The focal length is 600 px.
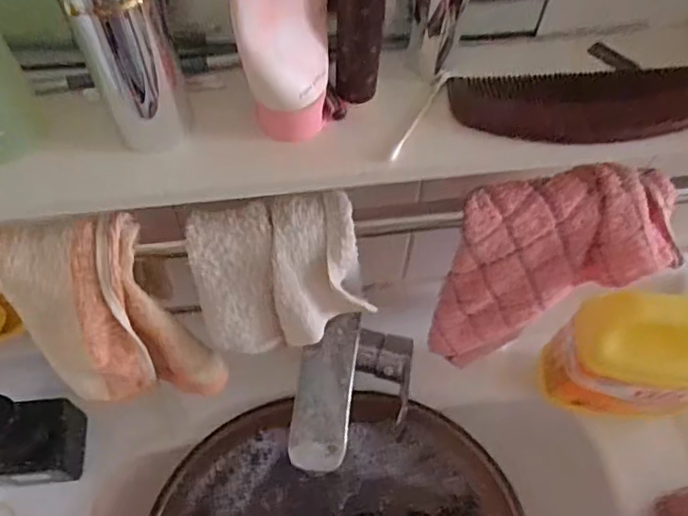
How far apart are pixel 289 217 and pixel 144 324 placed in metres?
0.125

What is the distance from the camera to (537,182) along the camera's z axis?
38.6cm

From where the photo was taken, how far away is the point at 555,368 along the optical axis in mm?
585

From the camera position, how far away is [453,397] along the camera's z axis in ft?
2.125

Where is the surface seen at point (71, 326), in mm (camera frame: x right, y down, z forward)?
(-170, 43, 372)

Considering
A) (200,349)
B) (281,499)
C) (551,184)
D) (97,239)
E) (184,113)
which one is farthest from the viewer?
(281,499)

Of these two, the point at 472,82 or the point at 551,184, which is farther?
the point at 551,184

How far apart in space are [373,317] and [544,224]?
299 millimetres

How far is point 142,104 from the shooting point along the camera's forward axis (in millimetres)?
285

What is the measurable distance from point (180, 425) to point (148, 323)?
253mm

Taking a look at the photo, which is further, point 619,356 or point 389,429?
point 389,429

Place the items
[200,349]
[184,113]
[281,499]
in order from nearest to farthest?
[184,113], [200,349], [281,499]

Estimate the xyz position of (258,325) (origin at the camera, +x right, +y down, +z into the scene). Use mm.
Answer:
(-58, 46, 406)

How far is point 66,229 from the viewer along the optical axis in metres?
0.346

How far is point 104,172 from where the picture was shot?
31.3 centimetres

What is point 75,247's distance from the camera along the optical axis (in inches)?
13.44

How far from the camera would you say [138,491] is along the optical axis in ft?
1.928

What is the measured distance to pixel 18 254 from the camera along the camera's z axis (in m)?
0.341

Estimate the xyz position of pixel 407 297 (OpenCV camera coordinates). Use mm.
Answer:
(67, 41, 630)

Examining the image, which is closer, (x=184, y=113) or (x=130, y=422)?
(x=184, y=113)

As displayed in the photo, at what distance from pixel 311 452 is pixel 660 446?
417 mm

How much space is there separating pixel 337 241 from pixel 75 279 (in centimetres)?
15.5
